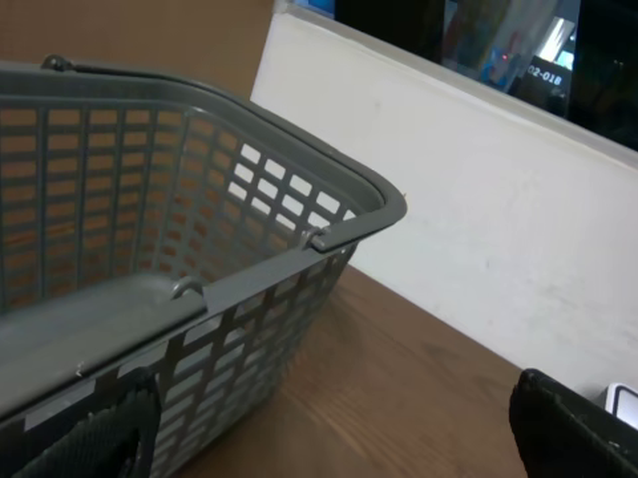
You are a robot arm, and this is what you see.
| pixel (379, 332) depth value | 662 millimetres. |
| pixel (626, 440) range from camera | 61 millimetres. |
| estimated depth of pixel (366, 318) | 686 millimetres. |
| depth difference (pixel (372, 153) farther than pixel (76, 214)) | 312 millimetres. |
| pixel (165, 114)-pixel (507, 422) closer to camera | Pixel (165, 114). |
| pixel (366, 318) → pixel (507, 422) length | 247 millimetres. |
